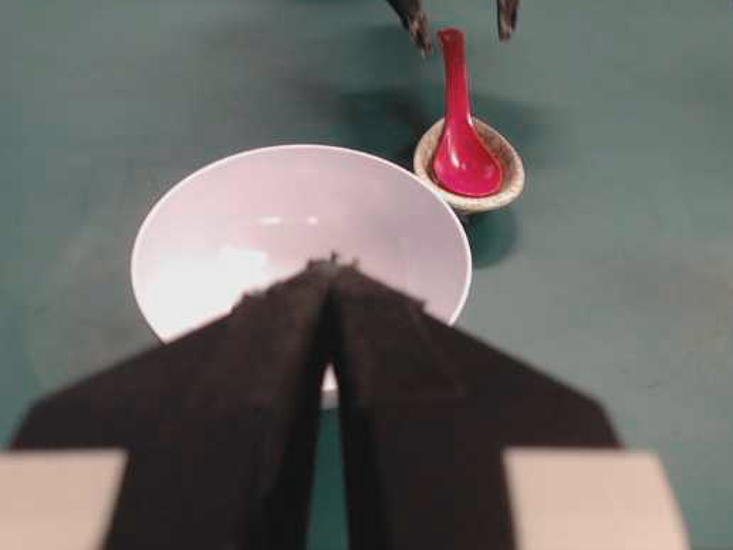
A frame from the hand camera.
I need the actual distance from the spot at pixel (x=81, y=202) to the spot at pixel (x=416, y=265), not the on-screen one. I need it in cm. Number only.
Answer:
19.4
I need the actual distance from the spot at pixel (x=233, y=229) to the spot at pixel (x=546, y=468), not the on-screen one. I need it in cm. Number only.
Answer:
39.3
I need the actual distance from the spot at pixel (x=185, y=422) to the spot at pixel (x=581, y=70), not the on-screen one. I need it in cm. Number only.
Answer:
56.7
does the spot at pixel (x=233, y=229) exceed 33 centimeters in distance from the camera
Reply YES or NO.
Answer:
YES.
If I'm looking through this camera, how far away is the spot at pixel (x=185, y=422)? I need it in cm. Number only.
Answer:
7.0
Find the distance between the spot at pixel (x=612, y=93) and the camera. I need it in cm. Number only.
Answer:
58.1
